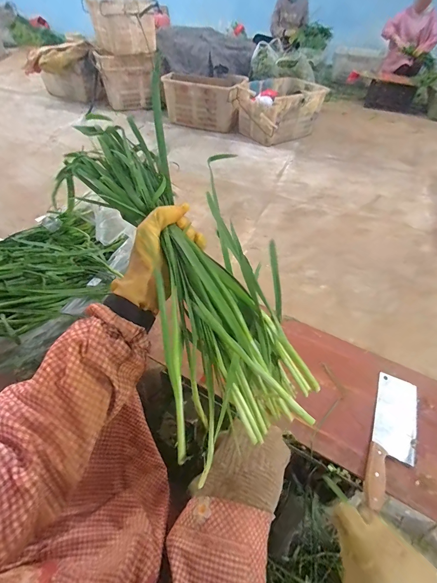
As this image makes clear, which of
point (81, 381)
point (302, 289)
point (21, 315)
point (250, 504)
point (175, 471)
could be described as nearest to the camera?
point (81, 381)

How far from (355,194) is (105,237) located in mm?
1762

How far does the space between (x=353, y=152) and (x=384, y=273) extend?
147.6 centimetres

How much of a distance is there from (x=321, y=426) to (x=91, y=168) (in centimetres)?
63.2

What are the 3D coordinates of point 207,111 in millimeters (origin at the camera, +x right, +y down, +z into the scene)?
(-92, -1576, 2550)

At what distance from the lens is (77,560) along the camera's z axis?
1.305 ft

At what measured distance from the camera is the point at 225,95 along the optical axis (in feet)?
7.90

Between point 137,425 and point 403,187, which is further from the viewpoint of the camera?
point 403,187

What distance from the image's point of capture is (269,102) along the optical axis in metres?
2.27

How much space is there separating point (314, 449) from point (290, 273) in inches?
37.41

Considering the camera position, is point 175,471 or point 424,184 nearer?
point 175,471

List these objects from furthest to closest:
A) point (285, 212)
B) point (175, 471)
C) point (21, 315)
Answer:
point (285, 212) > point (175, 471) > point (21, 315)

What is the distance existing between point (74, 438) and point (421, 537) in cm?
91.7

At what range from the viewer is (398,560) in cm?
26.7

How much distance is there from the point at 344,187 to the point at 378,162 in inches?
22.48

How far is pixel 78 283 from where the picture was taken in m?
0.72

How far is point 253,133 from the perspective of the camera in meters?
2.44

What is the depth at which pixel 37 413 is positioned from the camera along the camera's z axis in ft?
0.92

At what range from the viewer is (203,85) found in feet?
7.93

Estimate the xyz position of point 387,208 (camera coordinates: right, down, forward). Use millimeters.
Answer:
(1086, -533, 1865)

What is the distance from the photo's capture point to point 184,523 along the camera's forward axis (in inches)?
17.20

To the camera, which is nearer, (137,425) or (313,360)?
(137,425)

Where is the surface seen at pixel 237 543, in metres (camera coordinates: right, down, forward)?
(0.025, 0.340, 0.392)
